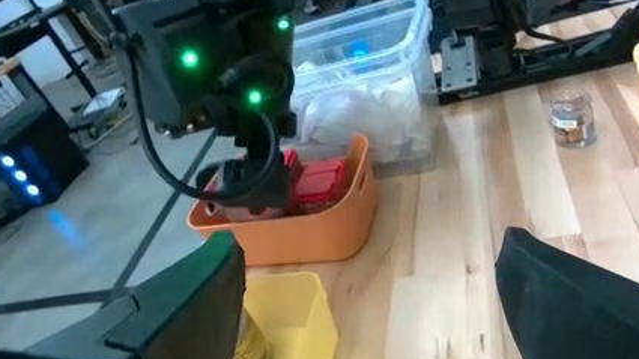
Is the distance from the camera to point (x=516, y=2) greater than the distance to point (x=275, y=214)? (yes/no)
Yes

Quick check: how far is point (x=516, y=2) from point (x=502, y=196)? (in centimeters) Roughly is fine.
28

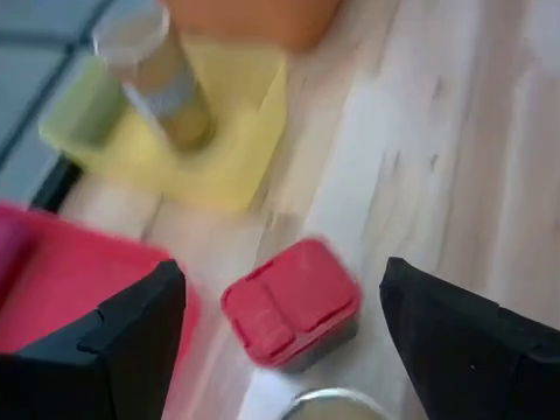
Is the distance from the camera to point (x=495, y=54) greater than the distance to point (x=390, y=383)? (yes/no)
Yes

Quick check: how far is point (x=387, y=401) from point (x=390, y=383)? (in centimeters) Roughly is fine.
1

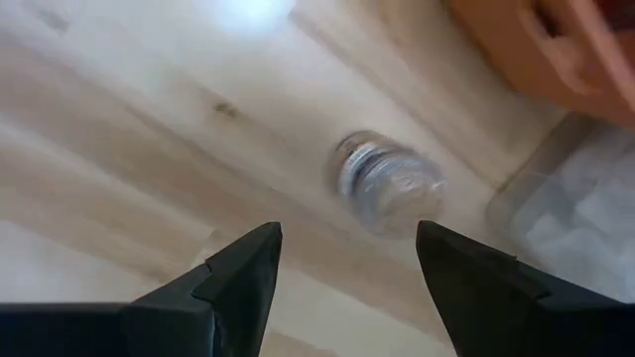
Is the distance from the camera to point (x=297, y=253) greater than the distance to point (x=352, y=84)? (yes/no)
Yes

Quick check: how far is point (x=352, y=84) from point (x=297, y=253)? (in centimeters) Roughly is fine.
10

